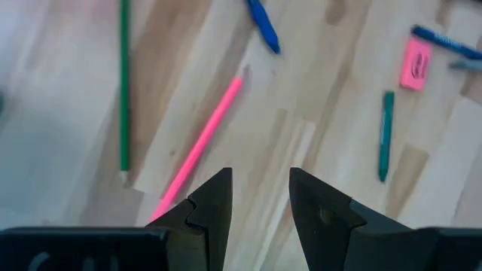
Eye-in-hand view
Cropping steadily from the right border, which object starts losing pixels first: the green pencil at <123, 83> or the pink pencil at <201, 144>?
The pink pencil.
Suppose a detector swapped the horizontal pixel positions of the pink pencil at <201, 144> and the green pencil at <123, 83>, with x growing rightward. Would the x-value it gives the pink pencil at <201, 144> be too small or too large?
Too small.
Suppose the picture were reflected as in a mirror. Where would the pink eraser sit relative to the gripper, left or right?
Left.
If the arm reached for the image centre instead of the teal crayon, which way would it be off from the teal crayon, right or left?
Left.
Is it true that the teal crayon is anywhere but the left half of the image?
Yes.
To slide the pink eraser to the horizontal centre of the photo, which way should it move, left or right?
Left.
